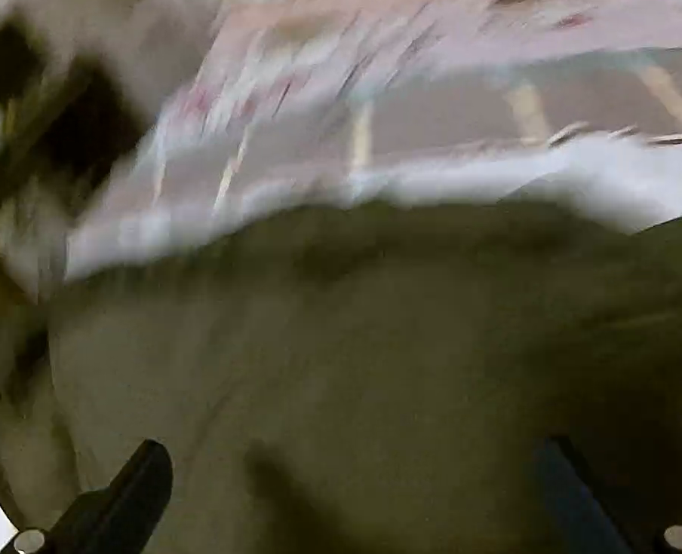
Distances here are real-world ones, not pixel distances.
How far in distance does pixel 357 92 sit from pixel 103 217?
1.511ft

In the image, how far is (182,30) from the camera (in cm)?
137.9

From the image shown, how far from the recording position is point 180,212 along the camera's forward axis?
1.969 ft

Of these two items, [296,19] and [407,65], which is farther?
[296,19]

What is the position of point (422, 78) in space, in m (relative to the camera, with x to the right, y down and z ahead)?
(0.113, -0.287, 0.619)

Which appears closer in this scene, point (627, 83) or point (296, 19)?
point (627, 83)

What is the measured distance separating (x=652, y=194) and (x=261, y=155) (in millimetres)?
483

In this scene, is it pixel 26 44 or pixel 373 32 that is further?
pixel 26 44

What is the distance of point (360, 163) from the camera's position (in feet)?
1.709

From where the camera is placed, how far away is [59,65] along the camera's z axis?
1.630 meters

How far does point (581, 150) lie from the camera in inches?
16.14

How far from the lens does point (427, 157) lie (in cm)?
48.4

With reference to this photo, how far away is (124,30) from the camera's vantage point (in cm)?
127.3

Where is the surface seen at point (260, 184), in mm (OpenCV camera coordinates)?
(-100, -116, 566)

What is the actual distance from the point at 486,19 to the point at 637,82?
1.165 ft

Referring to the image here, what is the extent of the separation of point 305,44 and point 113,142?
3.649 feet

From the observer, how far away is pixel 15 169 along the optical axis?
1.293 metres

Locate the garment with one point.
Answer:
(440, 389)
